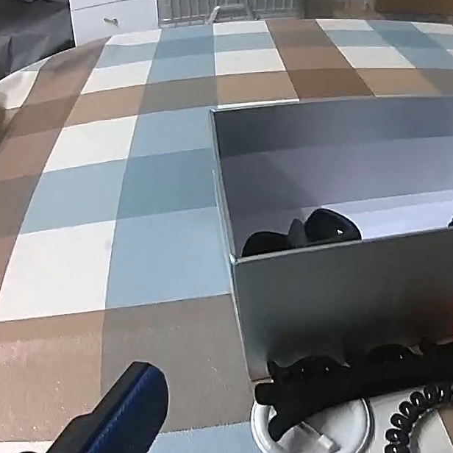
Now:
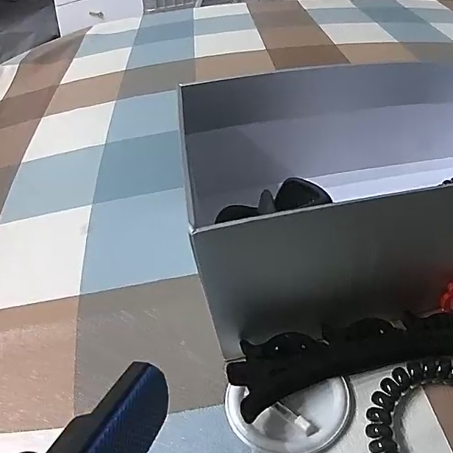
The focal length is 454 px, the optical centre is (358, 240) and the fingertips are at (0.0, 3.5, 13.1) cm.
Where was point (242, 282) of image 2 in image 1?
[273, 308]
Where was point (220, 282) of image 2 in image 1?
[253, 307]
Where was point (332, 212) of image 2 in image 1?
[361, 247]
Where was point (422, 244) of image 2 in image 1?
[443, 278]
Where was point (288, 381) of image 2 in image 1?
[312, 401]
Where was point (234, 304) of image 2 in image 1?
[264, 328]
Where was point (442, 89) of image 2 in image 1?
out of view
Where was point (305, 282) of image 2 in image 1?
[331, 310]
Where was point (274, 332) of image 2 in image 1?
[301, 355]
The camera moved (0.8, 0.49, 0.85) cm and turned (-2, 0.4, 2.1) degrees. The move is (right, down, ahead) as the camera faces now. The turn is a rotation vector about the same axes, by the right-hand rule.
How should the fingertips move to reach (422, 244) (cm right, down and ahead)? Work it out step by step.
Same point in image 1: (443, 278)
Lens distortion: small
With the camera's turn undone = (443, 278) rotated by (2, -0.4, -2.1) degrees = (441, 259)
Parallax in x = 441 - 422 = 19 px
Pixels from centre = 441 - 358 = 83 px
Depth = (focal length * move right - pixels from centre * move ahead) / parallax = (454 * 0.8 - 83 * 0.85) / 19 = (363.2 - 70.55) / 19 = 292.65 / 19 = 15.4 cm
Right of the camera = (x - centre x) * depth / focal length = (422 - 358) * 15.4 / 454 = 2.2 cm
Down from the camera = (y - centre y) * depth / focal length = (244 - 240) * 15.4 / 454 = 0.1 cm
Offset = (right, down, depth) - fingertips = (2.2, 0.1, 15.4) - (0.0, 3.5, 13.1) = (2.2, -3.4, 2.3) cm
Between the fingers? no
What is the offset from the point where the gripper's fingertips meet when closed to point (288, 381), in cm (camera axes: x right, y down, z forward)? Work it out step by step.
Same point in image 1: (312, 401)
Lens distortion: small
With the camera's turn undone = (312, 401) rotated by (2, -0.4, -2.1) degrees = (315, 385)
Parallax in x = 315 - 288 = 27 px
Pixels from centre = 315 - 358 = -43 px
Depth = (focal length * move right - pixels from centre * move ahead) / parallax = (454 * 0.8 - (-43) * 0.85) / 27 = (363.2 - (-36.55)) / 27 = 399.75 / 27 = 14.8 cm
Right of the camera ~ -2.4 cm
Down from the camera ~ 4.8 cm
Offset = (right, down, depth) - fingertips = (-2.4, 4.8, 14.8) - (0.0, 3.5, 13.1) = (-2.4, 1.3, 1.7) cm
Between the fingers? maybe
